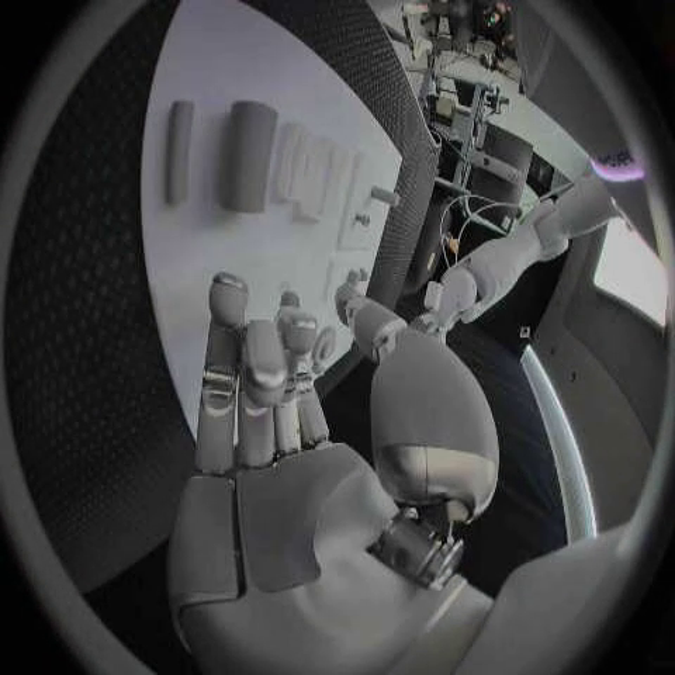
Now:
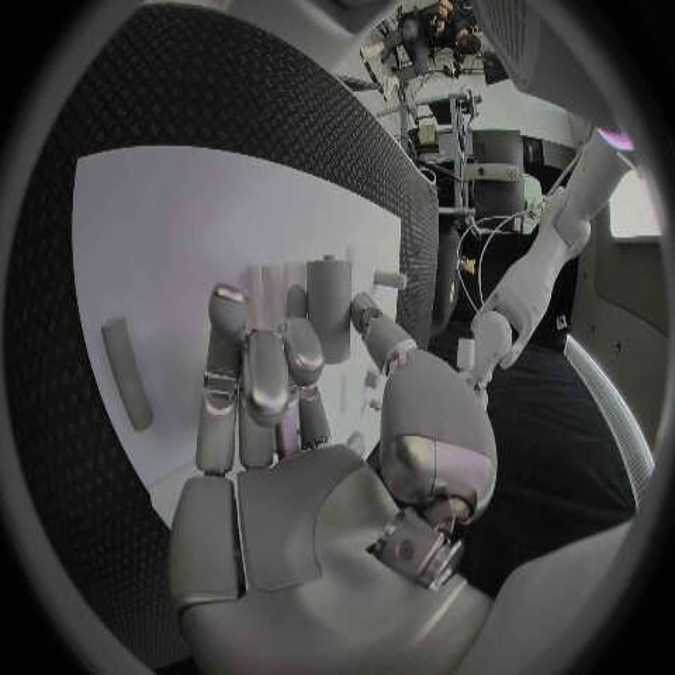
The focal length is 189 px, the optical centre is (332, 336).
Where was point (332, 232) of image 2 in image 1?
[347, 133]
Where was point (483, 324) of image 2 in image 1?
[452, 275]
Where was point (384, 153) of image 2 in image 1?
[401, 97]
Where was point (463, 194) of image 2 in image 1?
[463, 175]
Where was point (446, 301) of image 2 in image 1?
[423, 268]
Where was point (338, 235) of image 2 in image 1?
[350, 138]
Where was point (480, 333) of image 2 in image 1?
[448, 282]
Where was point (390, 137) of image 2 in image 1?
[410, 86]
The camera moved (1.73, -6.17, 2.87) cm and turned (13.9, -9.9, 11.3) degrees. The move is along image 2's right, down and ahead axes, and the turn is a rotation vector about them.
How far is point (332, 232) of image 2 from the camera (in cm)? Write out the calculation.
Same point in image 1: (347, 133)
Lens distortion: too large to triangulate
Estimated depth ≈ 18.3 cm
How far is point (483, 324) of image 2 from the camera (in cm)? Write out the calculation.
Same point in image 1: (452, 275)
Lens distortion: too large to triangulate
Estimated depth ≈ 29.2 cm
